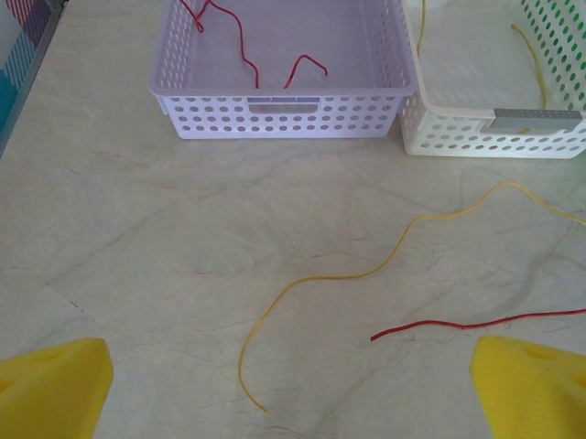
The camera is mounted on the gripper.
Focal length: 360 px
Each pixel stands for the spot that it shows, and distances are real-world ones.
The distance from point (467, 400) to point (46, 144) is 0.495 m.
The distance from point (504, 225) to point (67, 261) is 0.434 m.
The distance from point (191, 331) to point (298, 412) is 0.112 m.
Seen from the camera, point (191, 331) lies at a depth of 0.315 m.
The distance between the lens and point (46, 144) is 0.403 m.
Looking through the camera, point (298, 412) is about 0.288 m away.
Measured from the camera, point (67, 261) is 0.342 m away.
